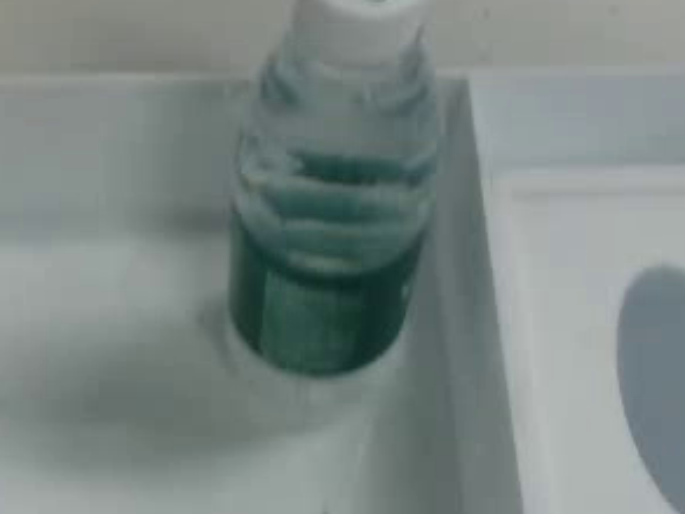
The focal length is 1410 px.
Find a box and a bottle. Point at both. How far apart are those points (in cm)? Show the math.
Box: pixel (625, 433), depth ≈ 41.5 cm
Bottle: pixel (338, 146), depth ≈ 39.9 cm
Gap across the image ≈ 11.8 cm
Depth gap = 41.5 − 39.9 = 1.6 cm
Straight-line distance = √(gap across the image² + depth gap²) = √(11.8² + 1.6²) = 11.9 cm
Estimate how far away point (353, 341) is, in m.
0.461
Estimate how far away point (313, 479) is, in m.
0.484
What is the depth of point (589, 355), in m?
0.428
